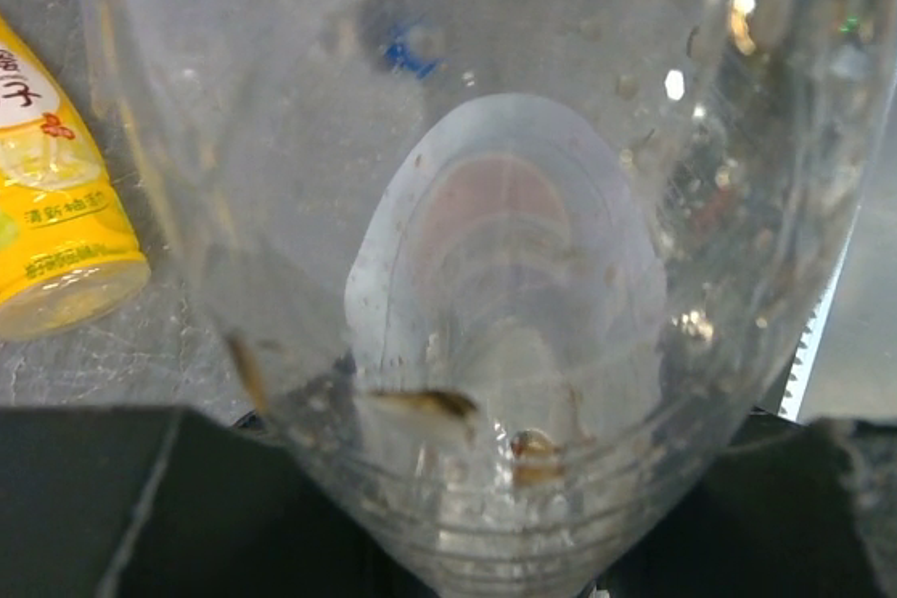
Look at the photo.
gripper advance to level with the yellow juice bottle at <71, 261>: 0.08 m
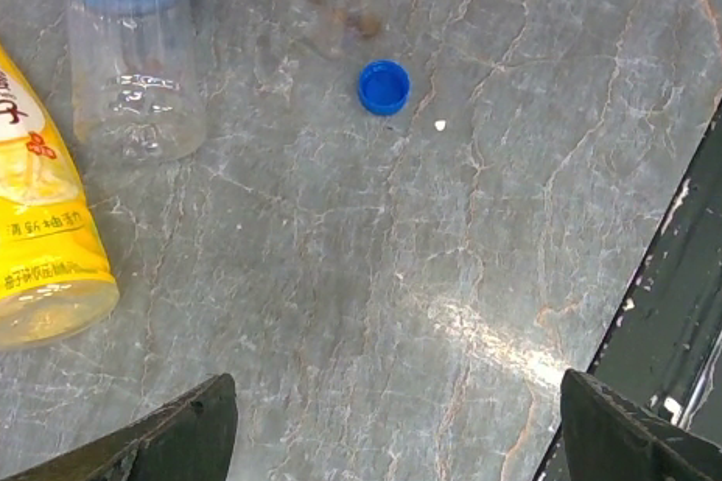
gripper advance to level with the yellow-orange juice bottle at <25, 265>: 0.11 m
